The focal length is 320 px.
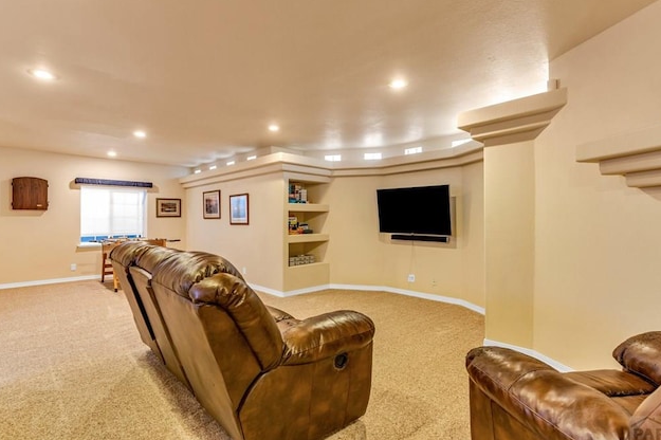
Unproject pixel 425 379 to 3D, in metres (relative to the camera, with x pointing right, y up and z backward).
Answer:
(0.74, -1.23, -2.49)

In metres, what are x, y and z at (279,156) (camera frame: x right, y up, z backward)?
(-0.77, 0.97, -4.89)

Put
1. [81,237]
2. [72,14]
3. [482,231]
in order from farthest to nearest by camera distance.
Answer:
[81,237] > [482,231] > [72,14]

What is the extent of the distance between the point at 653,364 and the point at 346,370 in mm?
1398

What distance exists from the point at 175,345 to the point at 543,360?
9.22 feet

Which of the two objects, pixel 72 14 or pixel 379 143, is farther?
pixel 379 143

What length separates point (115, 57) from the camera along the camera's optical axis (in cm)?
249

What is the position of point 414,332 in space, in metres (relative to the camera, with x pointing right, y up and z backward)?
(0.91, -1.22, -3.50)

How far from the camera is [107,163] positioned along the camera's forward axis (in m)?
6.66

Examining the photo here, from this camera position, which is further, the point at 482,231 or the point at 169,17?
the point at 482,231

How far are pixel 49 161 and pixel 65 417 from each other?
19.3 feet

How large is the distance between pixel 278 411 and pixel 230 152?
5253mm

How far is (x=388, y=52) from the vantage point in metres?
2.44

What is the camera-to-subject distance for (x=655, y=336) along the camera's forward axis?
1.53 meters

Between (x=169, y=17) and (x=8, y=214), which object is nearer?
(x=169, y=17)

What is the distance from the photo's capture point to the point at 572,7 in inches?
75.4

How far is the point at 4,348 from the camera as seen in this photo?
3073 millimetres

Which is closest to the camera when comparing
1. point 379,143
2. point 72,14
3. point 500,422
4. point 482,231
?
point 500,422

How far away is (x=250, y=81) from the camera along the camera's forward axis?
297 cm

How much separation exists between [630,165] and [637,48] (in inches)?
31.0

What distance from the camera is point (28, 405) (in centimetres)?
217

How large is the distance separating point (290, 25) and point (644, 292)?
283cm

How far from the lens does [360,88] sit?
311 centimetres
